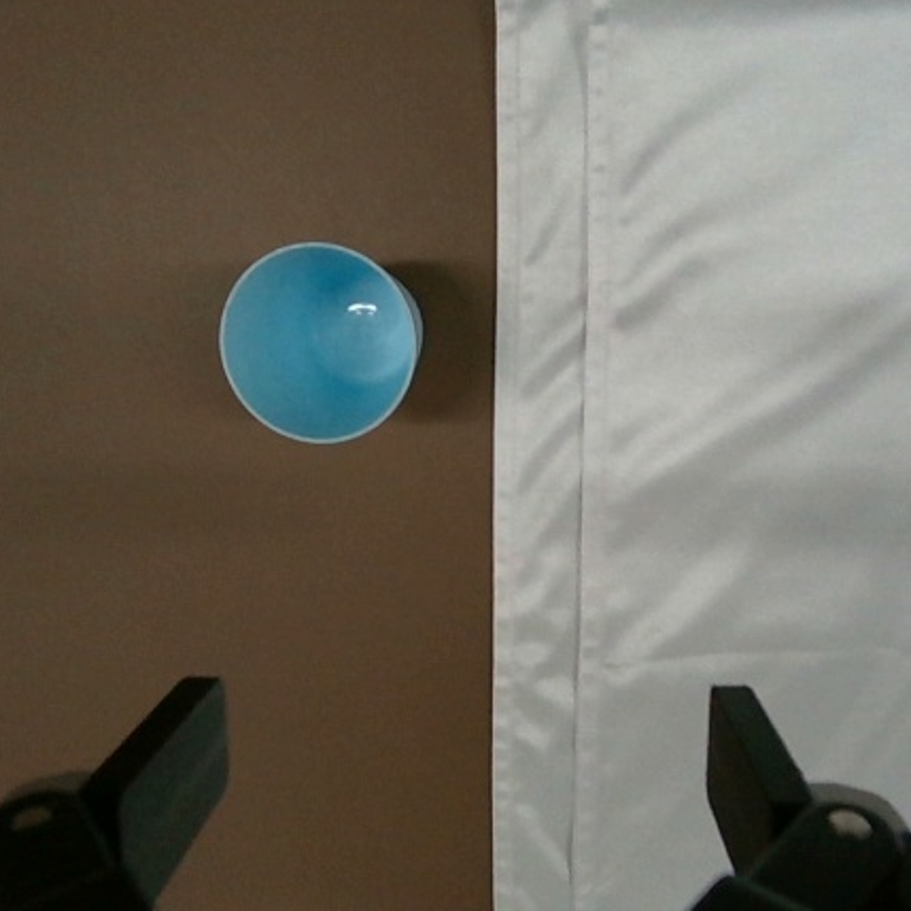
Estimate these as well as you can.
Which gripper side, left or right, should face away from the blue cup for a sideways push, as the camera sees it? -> right
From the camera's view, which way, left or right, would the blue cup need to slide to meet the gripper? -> right
